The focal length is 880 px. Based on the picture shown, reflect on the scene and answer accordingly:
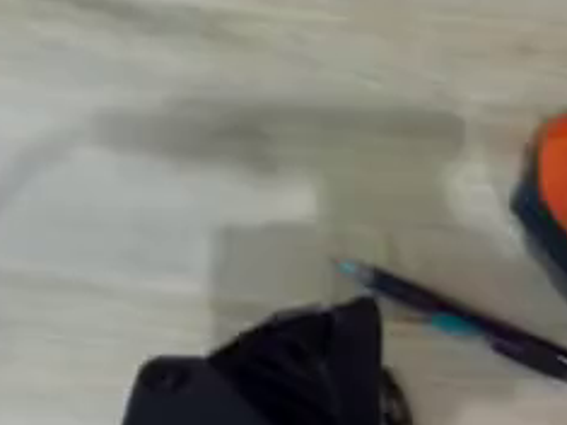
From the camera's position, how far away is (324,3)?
17.11 inches

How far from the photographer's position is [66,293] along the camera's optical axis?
0.43 m

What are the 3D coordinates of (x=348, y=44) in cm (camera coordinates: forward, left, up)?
(43.5, -3.3, 8.2)

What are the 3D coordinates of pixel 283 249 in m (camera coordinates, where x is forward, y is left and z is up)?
(0.432, -0.001, -0.018)

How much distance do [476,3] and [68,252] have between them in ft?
0.76

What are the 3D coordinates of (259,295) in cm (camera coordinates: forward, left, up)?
(43.2, 1.1, -4.1)

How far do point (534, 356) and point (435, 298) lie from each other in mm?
59

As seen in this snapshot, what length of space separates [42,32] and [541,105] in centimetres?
24.4

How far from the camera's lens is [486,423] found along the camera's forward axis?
435 mm

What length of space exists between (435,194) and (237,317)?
11.5 cm

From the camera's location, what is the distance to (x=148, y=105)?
1.415ft

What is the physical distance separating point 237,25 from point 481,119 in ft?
0.42

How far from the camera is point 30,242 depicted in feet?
1.41

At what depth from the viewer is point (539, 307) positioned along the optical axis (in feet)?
1.43

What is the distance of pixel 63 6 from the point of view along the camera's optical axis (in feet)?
1.41

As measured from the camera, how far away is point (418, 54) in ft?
1.43

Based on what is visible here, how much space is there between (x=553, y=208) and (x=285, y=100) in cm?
13.9

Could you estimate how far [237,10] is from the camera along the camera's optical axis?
1.422 feet
